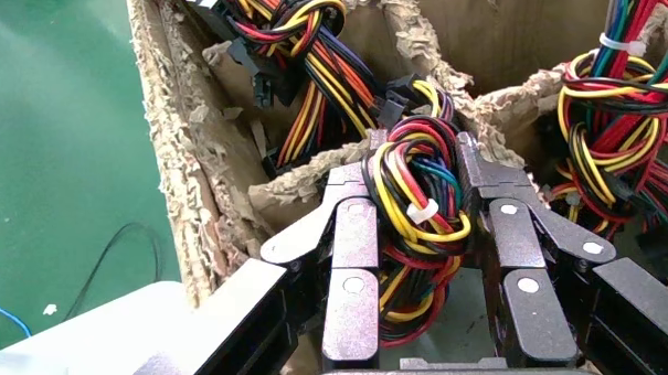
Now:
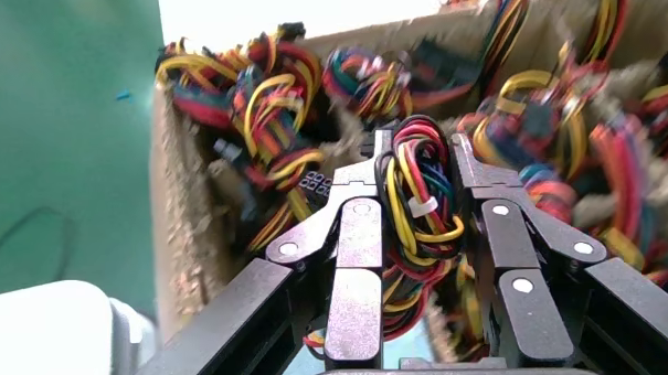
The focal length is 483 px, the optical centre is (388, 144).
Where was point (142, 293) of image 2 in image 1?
hidden
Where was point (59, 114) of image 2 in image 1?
[123, 134]
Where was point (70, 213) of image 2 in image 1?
[153, 225]
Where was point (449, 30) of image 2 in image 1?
out of view
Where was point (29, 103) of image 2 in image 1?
[95, 130]
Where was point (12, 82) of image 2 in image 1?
[77, 114]
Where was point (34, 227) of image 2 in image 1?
[125, 244]
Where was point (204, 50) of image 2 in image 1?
out of view
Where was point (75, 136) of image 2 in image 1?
[142, 151]
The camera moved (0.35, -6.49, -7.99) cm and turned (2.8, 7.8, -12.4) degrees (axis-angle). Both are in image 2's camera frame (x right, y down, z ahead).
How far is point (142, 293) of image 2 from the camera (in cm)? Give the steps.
Match in image 1: hidden, so can't triangulate
Depth ≈ 115.4 cm
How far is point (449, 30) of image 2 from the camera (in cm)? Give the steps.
Match in image 1: out of view, so can't triangulate
Depth ≈ 35.9 cm
